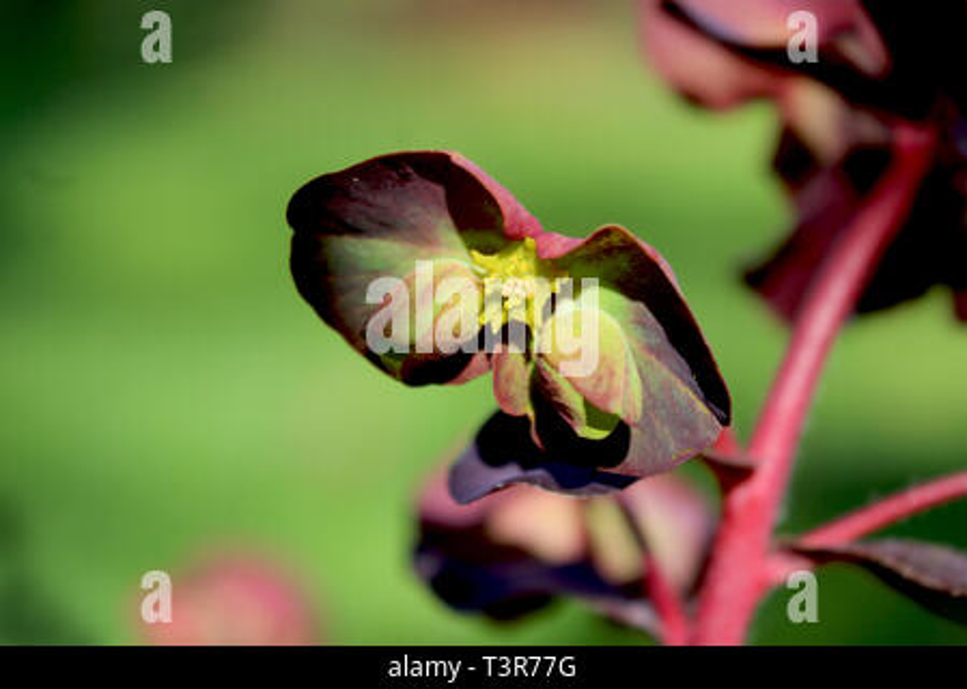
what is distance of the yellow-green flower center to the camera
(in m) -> 0.098
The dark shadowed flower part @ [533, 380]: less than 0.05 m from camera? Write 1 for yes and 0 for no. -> 0
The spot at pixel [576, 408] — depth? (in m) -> 0.097
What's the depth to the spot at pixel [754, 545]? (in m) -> 0.109
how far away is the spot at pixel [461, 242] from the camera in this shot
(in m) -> 0.100
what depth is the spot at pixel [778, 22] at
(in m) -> 0.116
